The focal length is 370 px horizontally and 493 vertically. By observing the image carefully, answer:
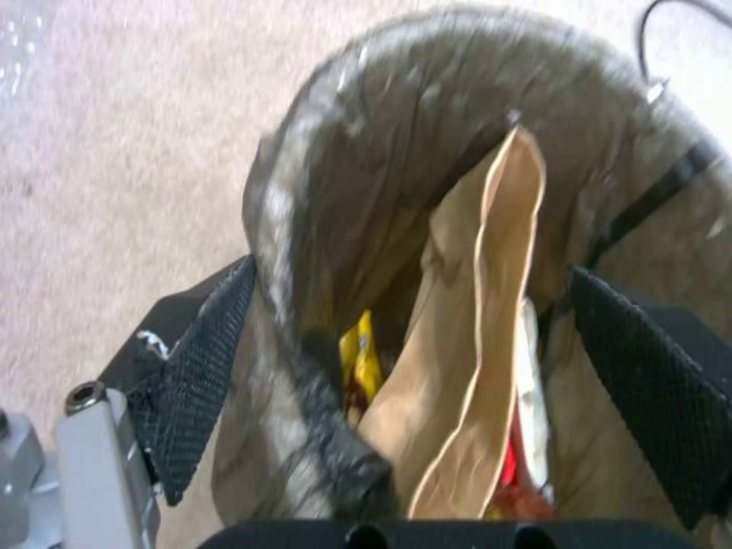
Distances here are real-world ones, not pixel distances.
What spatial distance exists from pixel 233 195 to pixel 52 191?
184 mm

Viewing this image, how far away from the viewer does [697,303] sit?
205 mm

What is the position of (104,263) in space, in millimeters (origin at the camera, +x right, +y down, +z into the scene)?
(-264, -12, 375)

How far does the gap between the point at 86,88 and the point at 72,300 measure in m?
0.21

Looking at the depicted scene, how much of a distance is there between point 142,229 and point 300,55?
0.28 m

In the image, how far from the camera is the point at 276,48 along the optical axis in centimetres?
51.7

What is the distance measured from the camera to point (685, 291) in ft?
0.69

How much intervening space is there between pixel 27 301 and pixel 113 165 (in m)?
0.13

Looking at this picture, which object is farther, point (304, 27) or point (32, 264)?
point (304, 27)

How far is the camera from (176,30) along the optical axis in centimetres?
49.2

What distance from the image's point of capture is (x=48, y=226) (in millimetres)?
377

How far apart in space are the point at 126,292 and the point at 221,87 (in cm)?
22.9

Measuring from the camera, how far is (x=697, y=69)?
0.74 metres

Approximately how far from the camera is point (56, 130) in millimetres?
413

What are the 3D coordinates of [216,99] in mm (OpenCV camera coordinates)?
(-187, -171, 468)

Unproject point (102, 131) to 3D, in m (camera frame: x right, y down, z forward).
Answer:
(-0.300, -0.127, 0.422)

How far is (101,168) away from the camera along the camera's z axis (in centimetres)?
40.8

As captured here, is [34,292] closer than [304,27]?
Yes

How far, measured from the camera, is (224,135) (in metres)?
0.45

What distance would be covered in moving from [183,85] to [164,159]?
89 millimetres
